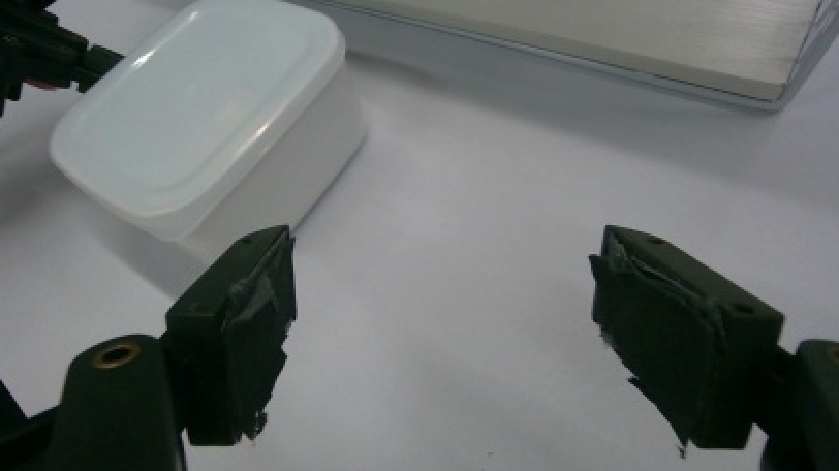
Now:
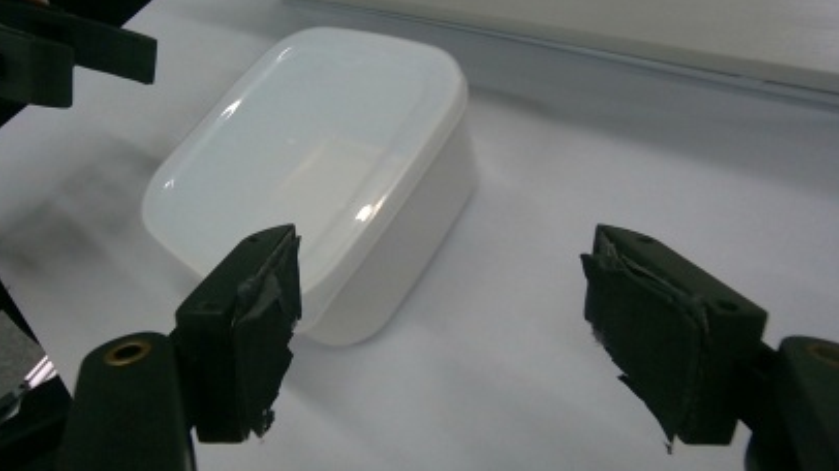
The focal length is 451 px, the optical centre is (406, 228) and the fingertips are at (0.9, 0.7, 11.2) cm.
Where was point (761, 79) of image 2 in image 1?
[654, 74]
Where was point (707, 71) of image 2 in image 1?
[603, 63]
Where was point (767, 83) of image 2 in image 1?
[658, 78]
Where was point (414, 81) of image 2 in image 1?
[298, 41]
